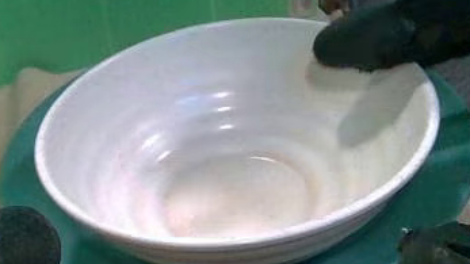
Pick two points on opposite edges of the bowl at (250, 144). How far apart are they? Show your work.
Actual span ≈ 14.8 cm
Endpoints: (39, 178), (438, 115)
Apparent span = sqrt((438 - 39)^2 + (178 - 115)^2) = 404 px
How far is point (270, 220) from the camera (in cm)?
24.8
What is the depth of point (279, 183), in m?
0.262
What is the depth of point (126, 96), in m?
0.277
